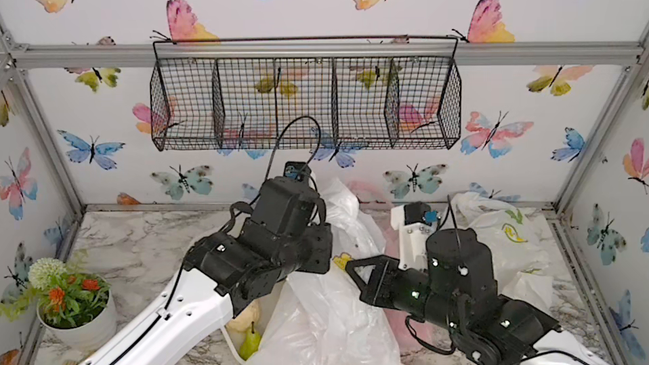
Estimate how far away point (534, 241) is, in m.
1.168
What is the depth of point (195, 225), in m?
1.206
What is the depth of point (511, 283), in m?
0.939
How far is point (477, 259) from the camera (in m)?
0.548
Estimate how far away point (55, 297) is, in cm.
83.7
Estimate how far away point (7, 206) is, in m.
1.012
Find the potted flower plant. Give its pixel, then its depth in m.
(74, 310), 0.854 m
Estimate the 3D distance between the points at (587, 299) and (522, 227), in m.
0.207
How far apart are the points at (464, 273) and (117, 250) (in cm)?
84.3
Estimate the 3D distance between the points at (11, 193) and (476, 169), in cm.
100.5
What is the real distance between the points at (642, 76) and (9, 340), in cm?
127.2
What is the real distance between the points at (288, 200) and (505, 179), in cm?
83.5
